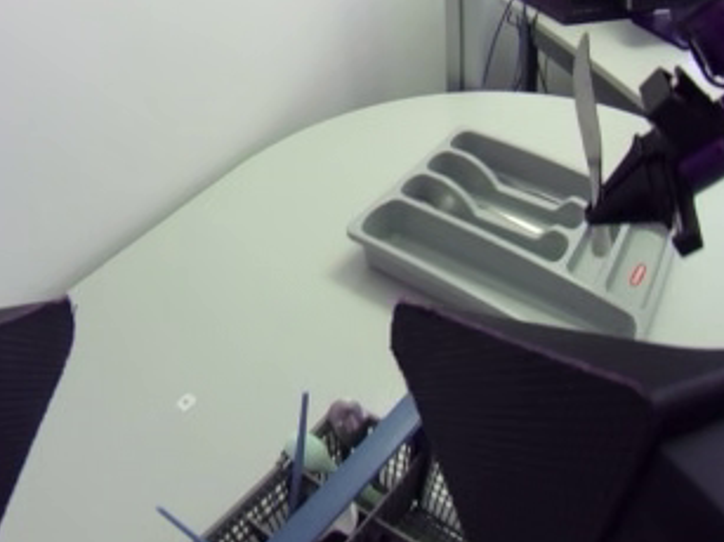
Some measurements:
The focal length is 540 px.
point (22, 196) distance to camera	55 cm
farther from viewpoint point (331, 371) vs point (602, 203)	Point (331, 371)
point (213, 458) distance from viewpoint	48 cm
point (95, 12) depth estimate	54 cm
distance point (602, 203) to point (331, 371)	31 cm
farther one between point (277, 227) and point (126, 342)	Point (277, 227)
